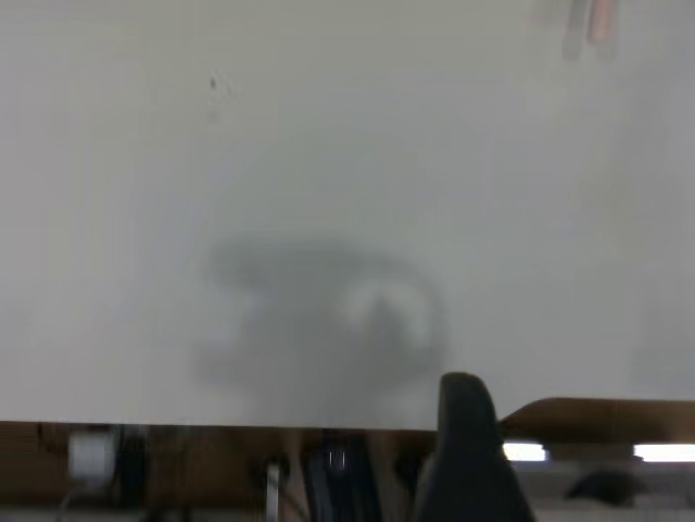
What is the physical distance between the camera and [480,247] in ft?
1.536

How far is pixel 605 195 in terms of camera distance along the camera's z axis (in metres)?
0.470

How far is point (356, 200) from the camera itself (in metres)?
0.469

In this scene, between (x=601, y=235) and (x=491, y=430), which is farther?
(x=601, y=235)

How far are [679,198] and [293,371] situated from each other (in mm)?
296

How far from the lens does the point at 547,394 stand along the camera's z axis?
0.464m

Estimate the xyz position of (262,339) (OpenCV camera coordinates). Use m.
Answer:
(-0.065, 0.050, 0.465)

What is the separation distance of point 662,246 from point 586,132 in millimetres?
96

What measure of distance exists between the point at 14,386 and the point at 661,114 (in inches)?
19.25

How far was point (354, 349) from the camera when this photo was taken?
1.526 feet

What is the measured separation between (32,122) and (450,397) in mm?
451

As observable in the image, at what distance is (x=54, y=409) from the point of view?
46.3 cm

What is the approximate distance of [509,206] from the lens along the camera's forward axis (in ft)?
1.541

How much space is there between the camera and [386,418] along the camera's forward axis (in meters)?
0.463

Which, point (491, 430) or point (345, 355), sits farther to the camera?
point (345, 355)

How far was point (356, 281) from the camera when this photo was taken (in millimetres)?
467

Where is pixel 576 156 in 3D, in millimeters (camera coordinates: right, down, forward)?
(156, -80, 472)

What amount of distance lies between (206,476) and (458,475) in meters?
0.729

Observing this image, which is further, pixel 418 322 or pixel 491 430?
pixel 418 322

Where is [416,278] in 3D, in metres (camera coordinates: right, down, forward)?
(0.043, 0.007, 0.467)

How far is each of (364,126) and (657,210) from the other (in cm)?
21.4
